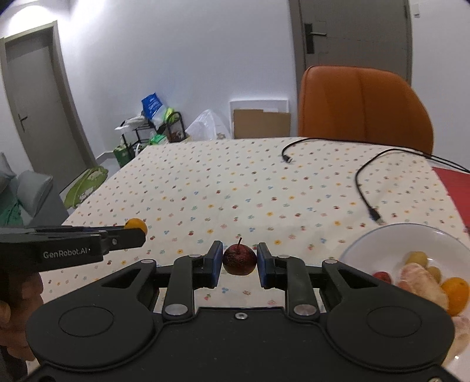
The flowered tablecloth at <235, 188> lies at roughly 0.35 meters from the camera.
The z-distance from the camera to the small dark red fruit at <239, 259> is 0.12 meters.
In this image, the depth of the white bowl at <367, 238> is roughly 0.19 meters.
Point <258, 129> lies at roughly 1.64 meters from the camera.
